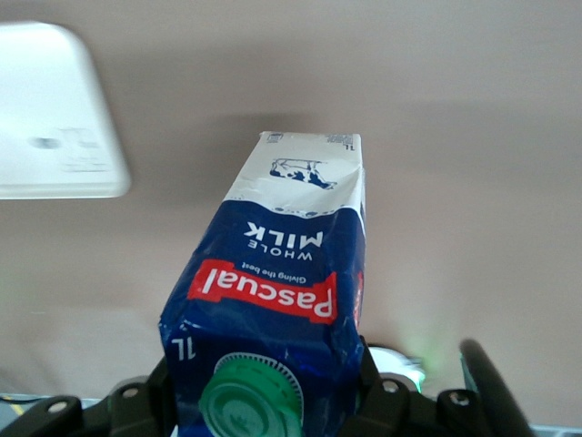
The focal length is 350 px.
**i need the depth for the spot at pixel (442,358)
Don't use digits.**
sixty-three centimetres

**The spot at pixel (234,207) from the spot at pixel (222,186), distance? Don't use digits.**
thirty-three centimetres

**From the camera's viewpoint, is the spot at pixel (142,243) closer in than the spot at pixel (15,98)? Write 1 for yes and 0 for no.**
0

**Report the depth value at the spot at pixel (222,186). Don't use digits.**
forty-eight centimetres

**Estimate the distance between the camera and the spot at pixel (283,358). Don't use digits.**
eleven centimetres

